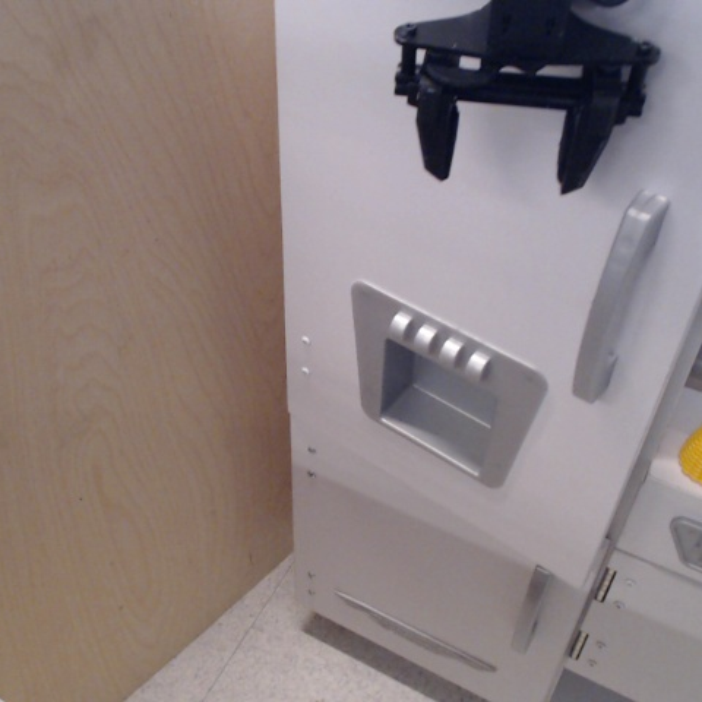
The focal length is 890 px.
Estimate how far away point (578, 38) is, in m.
0.355
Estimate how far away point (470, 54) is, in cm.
35.4
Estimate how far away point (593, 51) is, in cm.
34.9
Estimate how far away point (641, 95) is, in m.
0.360
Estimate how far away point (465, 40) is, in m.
0.359
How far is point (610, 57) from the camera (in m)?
0.346
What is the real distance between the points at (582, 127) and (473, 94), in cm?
4.7
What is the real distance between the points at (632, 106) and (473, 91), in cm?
6.4
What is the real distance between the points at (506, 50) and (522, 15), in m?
0.016
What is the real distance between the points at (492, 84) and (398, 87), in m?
0.039
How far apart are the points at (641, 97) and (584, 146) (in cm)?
2.8
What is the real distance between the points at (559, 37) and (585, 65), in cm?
1.7
